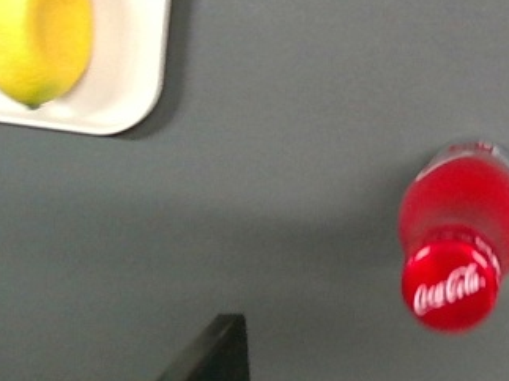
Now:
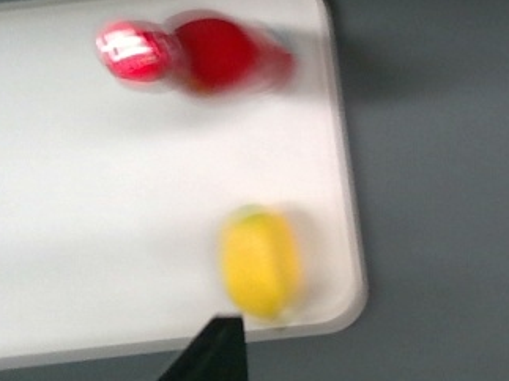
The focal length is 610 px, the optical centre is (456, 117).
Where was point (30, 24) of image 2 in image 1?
out of view
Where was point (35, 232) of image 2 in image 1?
out of view
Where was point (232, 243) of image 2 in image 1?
out of view
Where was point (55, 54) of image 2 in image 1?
out of view
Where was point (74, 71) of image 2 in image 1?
out of view
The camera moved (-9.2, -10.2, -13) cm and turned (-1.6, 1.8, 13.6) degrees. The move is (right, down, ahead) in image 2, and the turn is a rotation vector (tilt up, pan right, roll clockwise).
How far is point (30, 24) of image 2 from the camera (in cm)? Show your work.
Match in image 1: out of view, so can't triangulate
Estimated depth ≈ 44.4 cm
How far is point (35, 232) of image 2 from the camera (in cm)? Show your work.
Match in image 1: out of view, so can't triangulate
Estimated depth ≈ 45.4 cm
